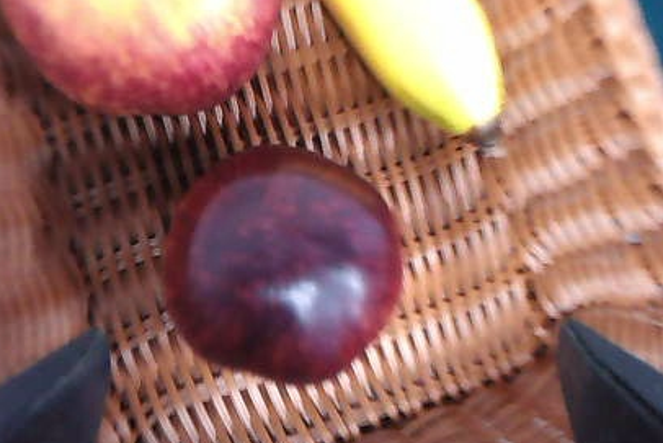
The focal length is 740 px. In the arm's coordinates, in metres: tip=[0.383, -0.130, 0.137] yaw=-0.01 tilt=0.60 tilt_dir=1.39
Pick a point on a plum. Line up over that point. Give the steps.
Plum: pixel (284, 262)
Spot straight below the gripper: (318, 345)
Error right in the image ~ -0.008 m
Error up in the image ~ 0.018 m
Image right, in the arm's axes = (cos(yaw), sin(yaw)) = (cos(-0.01), sin(-0.01)) = (1.000, -0.010)
Image up, in the arm's axes = (-sin(yaw), cos(yaw)) = (0.010, 1.000)
Move = error right * image right + error up * image up = -0.008 * (1.000, -0.010) + 0.018 * (0.010, 1.000) = (-0.008, 0.018) m
Target = tip + move = (0.383, -0.130) + (-0.008, 0.018) = (0.375, -0.112) m
Length of the move = sqrt((-0.008)**2 + 0.018**2) = 0.01970 m
Lined up already (within 0.02 m)? 0.01970 < 0.02, so yes
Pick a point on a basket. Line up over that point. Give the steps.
Basket: pixel (619, 200)
Spot straight below the gripper: (318, 345)
Error right in the image ~ 0.084 m
Error up in the image ~ 0.038 m
Image right, in the arm's axes = (cos(yaw), sin(yaw)) = (cos(-0.01), sin(-0.01)) = (1.000, -0.010)
Image up, in the arm's axes = (-sin(yaw), cos(yaw)) = (0.010, 1.000)
Move = error right * image right + error up * image up = 0.084 * (1.000, -0.010) + 0.038 * (0.010, 1.000) = (0.084, 0.037) m
Target = tip + move = (0.383, -0.130) + (0.084, 0.037) = (0.467, -0.093) m
Length of the move = sqrt(0.084**2 + 0.037**2) = 0.092 m
Lined up already (within 0.02 m)? 0.092 >= 0.02, so no
